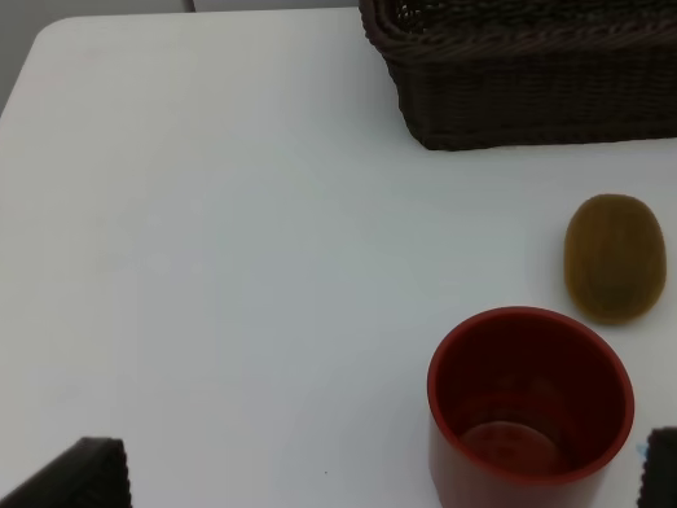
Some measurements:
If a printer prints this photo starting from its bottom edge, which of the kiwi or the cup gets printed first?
the cup
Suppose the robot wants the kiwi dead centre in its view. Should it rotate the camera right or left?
right
